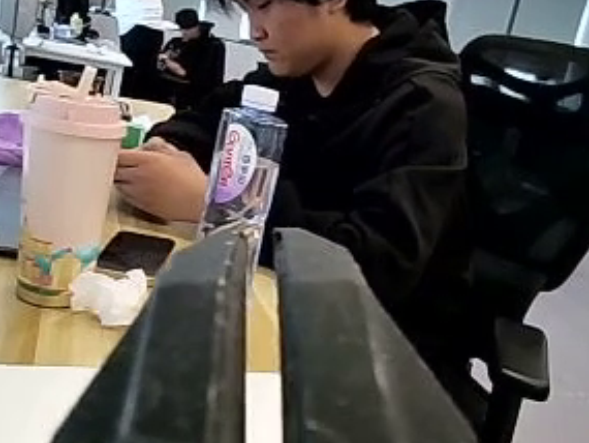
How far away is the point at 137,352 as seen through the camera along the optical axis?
6.5 cm

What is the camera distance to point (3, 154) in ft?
3.096

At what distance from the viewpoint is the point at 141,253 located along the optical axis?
705 millimetres

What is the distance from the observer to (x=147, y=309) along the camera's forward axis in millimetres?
71

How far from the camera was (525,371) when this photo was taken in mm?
965

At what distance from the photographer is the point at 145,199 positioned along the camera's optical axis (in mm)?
815

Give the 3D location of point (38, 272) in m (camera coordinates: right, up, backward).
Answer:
(-0.224, -0.044, -0.532)

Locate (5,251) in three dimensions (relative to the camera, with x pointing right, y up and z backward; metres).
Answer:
(-0.299, -0.031, -0.625)

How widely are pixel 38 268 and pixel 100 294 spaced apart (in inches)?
2.29

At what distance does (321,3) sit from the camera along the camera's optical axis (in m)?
0.910

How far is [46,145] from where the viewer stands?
0.506 m

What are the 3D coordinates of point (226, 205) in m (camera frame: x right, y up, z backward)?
(-0.069, 0.016, -0.626)

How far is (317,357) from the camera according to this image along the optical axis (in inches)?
2.57
